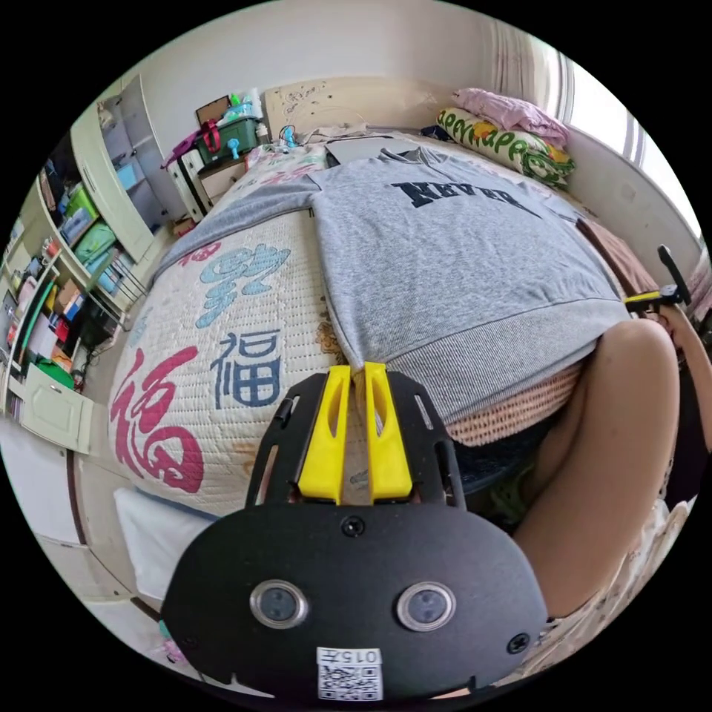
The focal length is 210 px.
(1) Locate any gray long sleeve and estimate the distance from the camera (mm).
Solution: column 459, row 252, 317 mm
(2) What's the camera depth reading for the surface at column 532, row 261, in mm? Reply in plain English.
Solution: It's about 297 mm away.
